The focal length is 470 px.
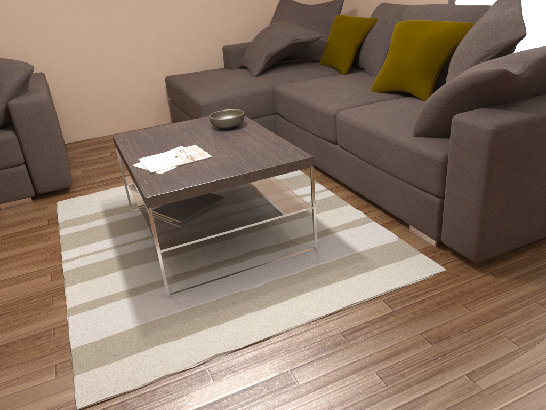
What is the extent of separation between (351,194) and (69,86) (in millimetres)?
3120

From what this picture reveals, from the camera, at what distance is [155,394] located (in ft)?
5.99

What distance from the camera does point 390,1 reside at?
14.9 feet

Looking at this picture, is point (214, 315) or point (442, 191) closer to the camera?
point (214, 315)

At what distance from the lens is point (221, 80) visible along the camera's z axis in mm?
4171

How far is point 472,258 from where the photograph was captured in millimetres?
2314

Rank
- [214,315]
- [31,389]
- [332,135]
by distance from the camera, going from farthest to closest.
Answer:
[332,135] > [214,315] > [31,389]

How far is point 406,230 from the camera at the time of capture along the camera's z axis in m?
2.77

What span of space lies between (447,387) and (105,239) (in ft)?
6.96

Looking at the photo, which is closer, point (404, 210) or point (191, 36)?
point (404, 210)

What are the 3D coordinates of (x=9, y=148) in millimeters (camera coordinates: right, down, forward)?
(-1863, -398, 3348)

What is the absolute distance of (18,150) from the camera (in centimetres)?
339

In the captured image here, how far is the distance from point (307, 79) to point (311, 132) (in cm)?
81

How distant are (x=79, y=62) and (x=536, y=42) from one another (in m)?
3.98

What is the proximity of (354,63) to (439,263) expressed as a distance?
99.7 inches

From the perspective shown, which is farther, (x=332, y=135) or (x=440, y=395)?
(x=332, y=135)

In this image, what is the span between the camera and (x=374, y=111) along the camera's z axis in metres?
3.03

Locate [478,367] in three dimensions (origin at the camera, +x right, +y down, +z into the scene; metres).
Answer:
(0.79, 0.62, 1.82)

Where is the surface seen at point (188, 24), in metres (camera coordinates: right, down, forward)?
(-0.88, -1.87, 4.93)

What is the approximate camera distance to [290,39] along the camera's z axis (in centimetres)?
415

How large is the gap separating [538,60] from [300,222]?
4.97 feet

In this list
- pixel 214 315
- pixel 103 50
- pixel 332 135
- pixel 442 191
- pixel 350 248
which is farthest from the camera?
pixel 103 50

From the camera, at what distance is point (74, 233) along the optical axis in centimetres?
305
